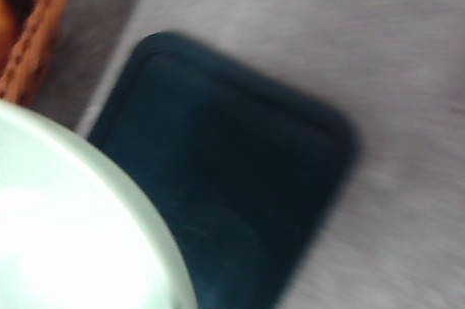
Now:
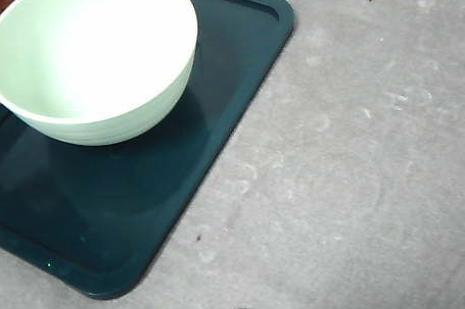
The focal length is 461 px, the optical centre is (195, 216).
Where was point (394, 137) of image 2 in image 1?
out of view
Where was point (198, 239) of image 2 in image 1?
out of view
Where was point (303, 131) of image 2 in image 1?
out of view
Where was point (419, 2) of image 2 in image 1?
out of view
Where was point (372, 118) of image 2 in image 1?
[427, 301]
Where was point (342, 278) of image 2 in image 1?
out of view
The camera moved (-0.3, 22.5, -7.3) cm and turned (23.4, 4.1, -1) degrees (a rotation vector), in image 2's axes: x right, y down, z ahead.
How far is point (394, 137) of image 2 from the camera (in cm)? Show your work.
In image 1: out of view, so can't triangulate
Depth: about 30.4 cm
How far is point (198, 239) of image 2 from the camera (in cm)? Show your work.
In image 1: out of view, so can't triangulate
Depth: about 28.6 cm
